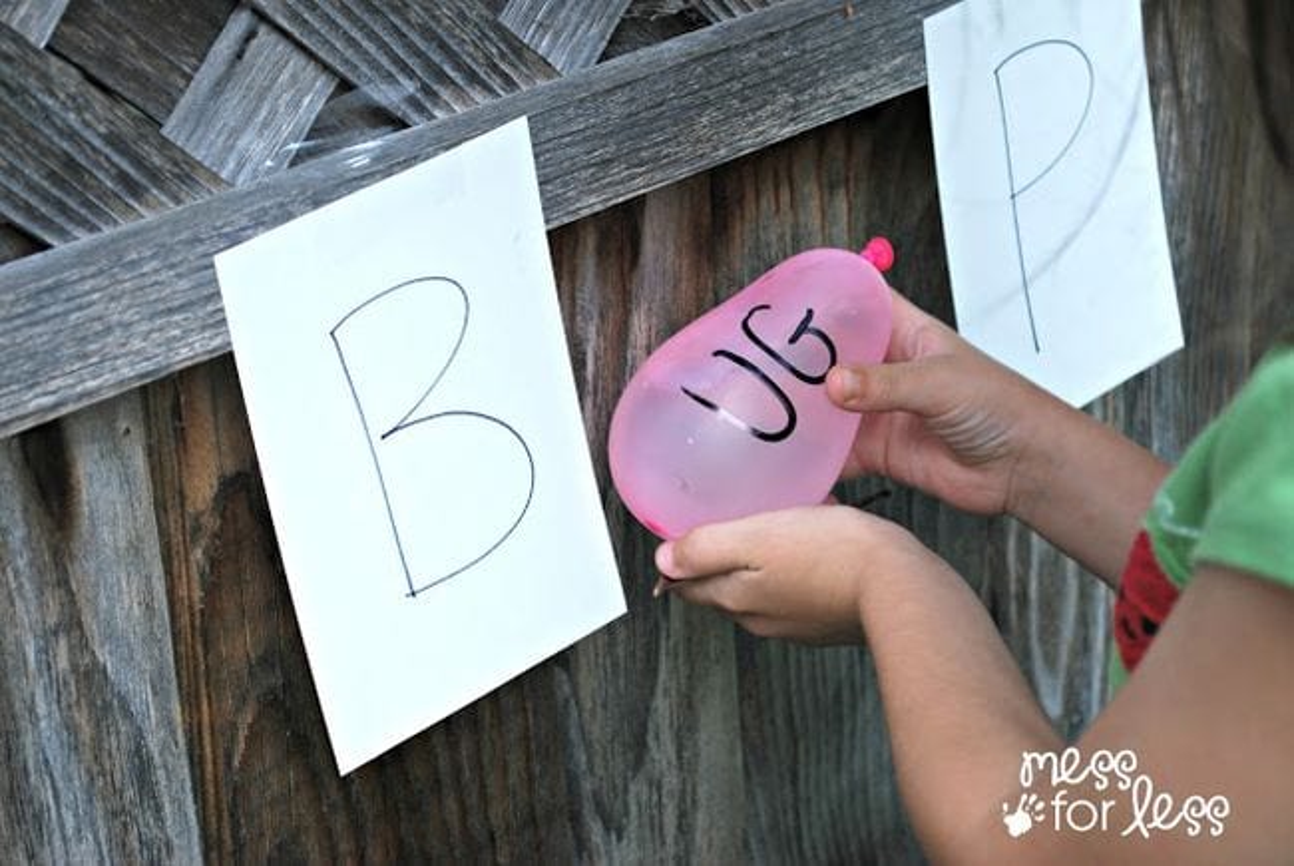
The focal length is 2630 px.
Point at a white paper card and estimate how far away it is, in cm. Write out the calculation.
Location: (419, 442)
Endpoints: (401, 174), (442, 717)
Size in the image = √((442 - 401)² + (717 - 174)²) = 545 px
Physical size ≈ 25.0 cm
Distance from the camera = focal length × physical size / size in the image = 2630 × 25.0 / 545 = 120.6 cm
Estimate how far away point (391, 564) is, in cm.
121.1
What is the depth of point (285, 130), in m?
1.123
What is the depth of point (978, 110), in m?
1.435
